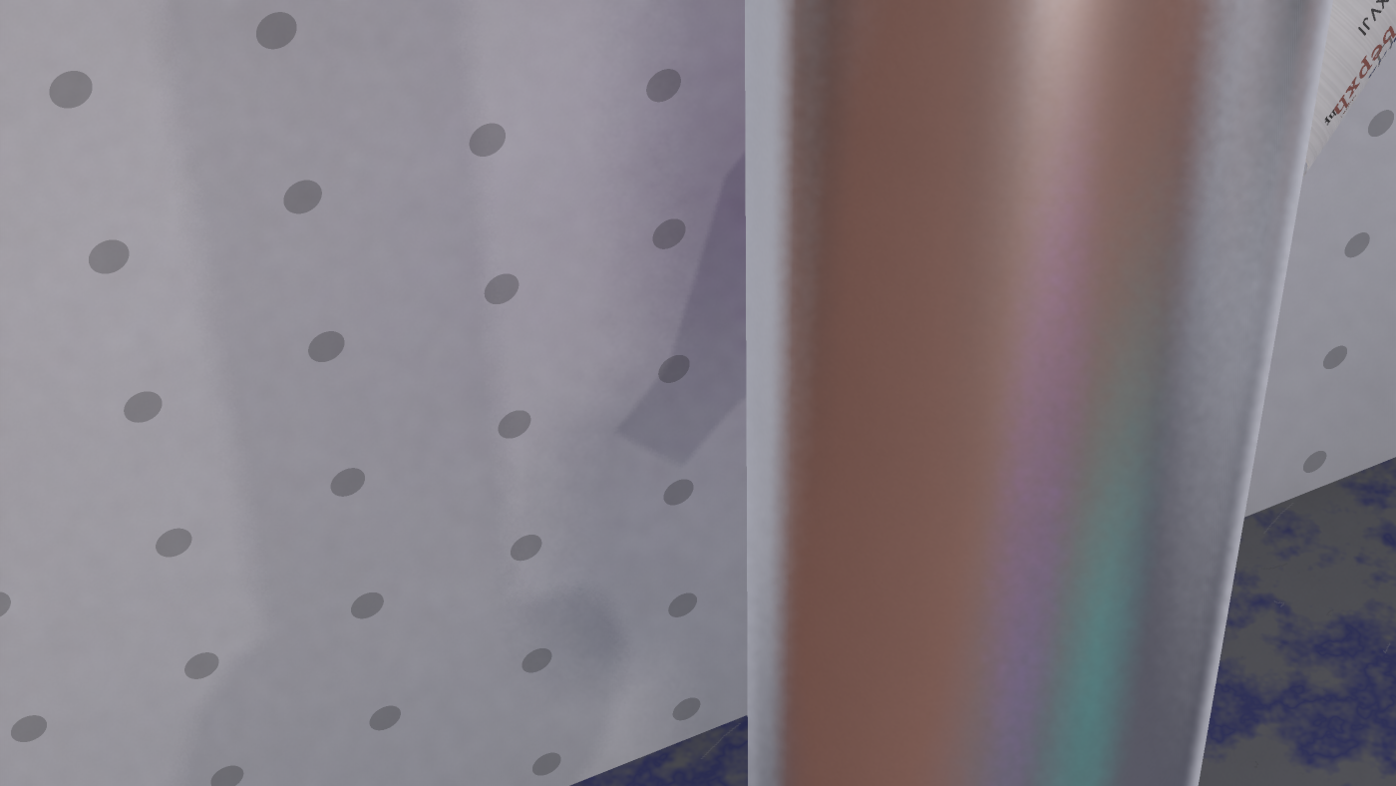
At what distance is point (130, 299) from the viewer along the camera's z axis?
0.664 metres

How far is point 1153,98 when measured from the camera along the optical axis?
0.275 m

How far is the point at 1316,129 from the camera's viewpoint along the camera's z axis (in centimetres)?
64.8

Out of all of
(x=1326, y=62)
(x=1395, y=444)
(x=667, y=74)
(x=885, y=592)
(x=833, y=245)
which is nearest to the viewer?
(x=833, y=245)

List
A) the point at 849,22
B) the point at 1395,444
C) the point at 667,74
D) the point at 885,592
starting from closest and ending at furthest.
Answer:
the point at 849,22 < the point at 885,592 < the point at 667,74 < the point at 1395,444

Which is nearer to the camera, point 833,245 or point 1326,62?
point 833,245

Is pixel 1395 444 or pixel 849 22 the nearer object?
pixel 849 22

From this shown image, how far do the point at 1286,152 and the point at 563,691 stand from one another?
568 millimetres

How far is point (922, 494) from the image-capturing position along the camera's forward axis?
315 millimetres

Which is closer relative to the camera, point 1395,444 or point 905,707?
point 905,707

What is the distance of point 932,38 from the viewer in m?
0.272

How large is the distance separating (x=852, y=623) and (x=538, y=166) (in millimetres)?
379

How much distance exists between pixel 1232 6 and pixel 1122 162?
0.020 meters

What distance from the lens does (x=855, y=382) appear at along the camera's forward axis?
0.310 meters

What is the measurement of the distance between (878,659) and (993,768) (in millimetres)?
23

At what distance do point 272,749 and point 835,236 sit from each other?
53.2 centimetres

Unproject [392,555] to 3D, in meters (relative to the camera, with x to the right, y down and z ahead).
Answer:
(-0.090, 0.048, 0.766)

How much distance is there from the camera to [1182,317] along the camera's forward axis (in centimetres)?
29.9

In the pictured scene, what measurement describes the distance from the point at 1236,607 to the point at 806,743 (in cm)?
59.4

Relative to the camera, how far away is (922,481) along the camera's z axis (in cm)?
31.4

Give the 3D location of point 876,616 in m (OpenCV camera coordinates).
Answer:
(0.023, 0.029, 0.332)

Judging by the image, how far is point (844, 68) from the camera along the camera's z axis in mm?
283

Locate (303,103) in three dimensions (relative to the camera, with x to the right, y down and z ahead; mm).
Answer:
(-99, -73, 651)
